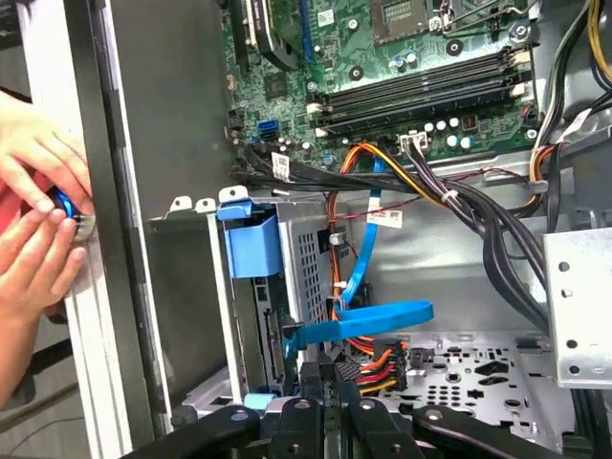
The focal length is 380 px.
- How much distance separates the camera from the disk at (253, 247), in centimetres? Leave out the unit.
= 19.6
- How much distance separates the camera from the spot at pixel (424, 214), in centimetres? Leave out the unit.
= 31.4
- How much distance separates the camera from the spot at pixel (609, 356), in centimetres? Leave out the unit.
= 14.0
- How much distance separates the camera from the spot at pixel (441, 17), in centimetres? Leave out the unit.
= 27.8
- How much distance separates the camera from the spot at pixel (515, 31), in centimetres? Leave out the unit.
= 26.2
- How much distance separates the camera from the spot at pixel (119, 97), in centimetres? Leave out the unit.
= 20.7
